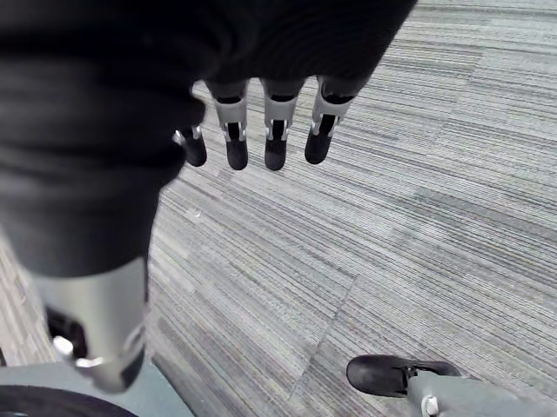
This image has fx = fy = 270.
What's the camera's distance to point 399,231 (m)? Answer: 0.523 m.
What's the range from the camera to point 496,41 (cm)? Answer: 54.5 cm.
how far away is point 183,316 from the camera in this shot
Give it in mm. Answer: 684 mm.
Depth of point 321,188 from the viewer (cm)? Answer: 61.6 cm.
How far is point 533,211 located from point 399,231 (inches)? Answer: 8.1 in.
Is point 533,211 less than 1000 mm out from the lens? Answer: Yes.
